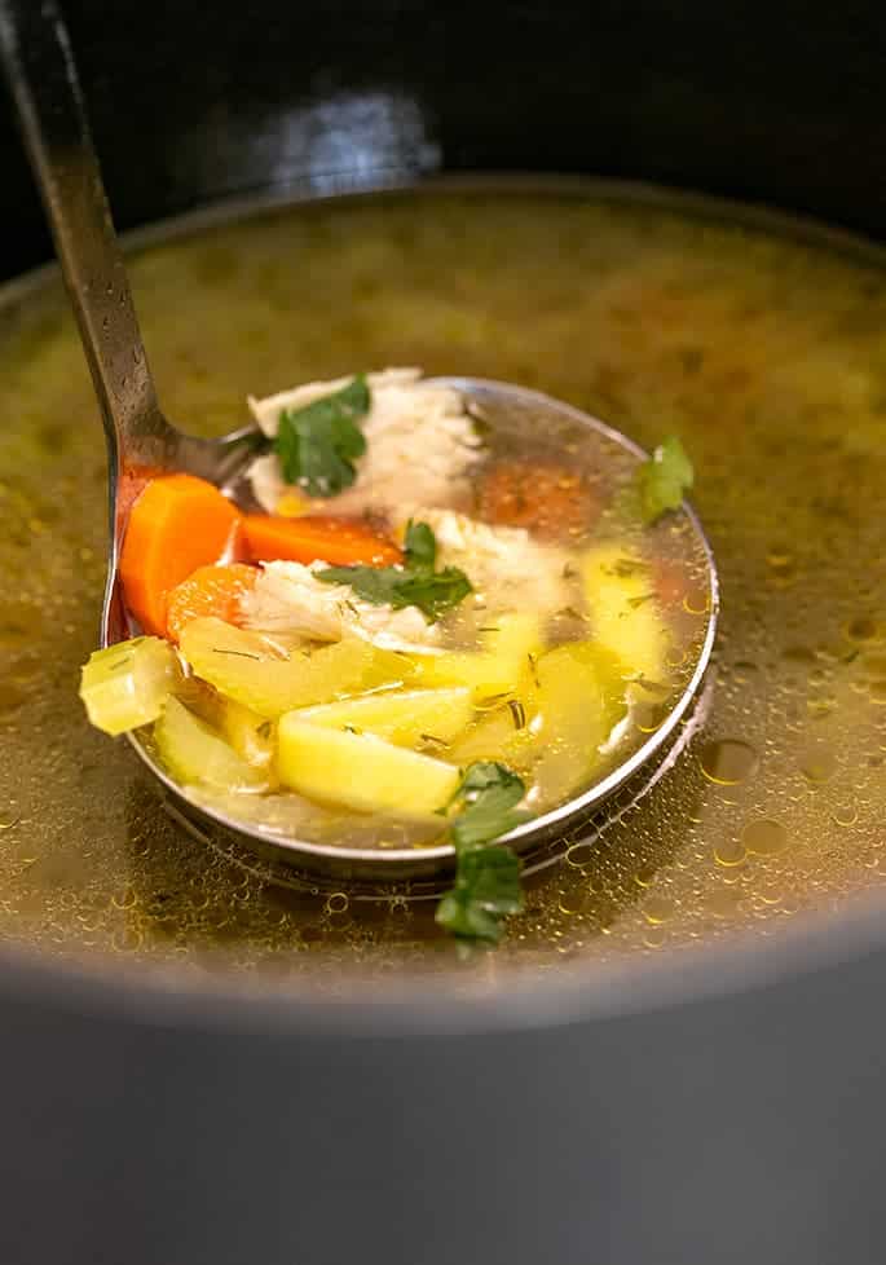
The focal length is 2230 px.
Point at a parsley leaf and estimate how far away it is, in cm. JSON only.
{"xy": [484, 856], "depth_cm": 30.5}
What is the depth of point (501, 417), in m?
0.385
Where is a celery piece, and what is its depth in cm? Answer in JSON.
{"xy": [202, 753], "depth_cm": 31.5}
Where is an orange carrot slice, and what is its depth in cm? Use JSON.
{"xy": [171, 542], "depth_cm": 34.7}
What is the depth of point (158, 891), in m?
0.327
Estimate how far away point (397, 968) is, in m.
0.312
